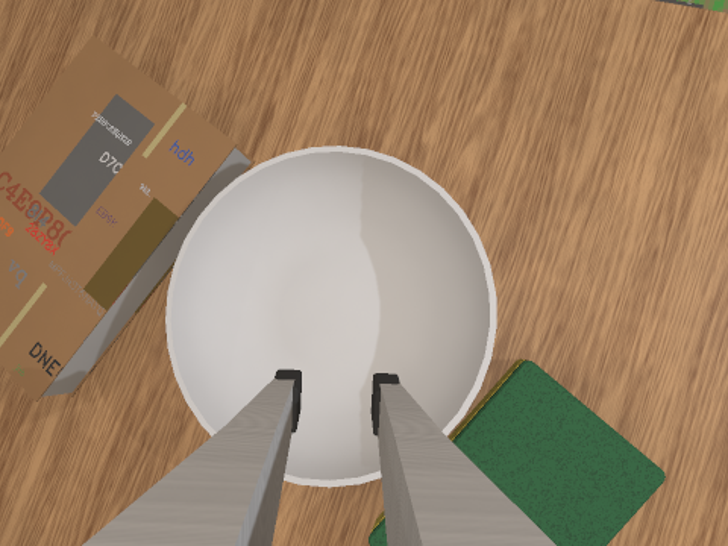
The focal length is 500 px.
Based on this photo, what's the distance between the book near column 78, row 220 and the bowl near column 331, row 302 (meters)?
~0.152 m.

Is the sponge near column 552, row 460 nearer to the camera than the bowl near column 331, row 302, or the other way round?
The sponge.

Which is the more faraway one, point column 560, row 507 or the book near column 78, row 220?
The book near column 78, row 220.

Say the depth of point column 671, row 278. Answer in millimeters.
~249 mm.

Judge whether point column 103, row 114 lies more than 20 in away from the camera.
No.

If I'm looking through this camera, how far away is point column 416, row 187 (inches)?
~9.6 in.

